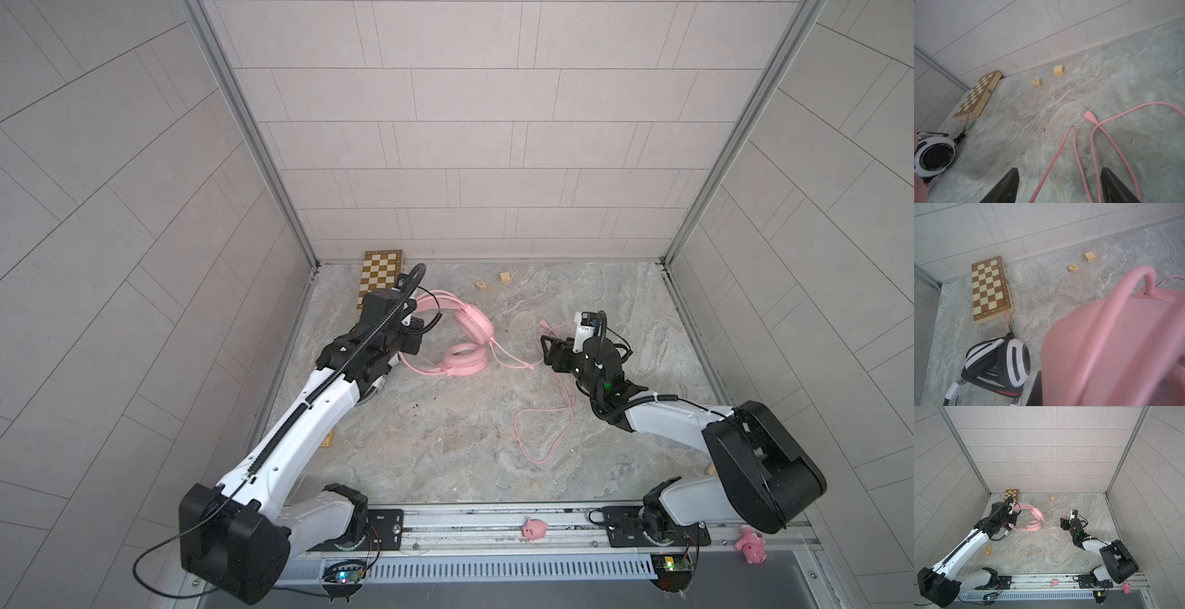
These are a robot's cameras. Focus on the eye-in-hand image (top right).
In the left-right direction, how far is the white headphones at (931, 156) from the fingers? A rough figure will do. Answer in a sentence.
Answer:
For the fingers to line up with the white headphones at (931, 156), the hand should shift 0.33 m to the left.
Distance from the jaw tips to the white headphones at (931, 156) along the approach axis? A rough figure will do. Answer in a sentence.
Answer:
The approach-axis offset between the TCP and the white headphones at (931, 156) is 0.16 m.
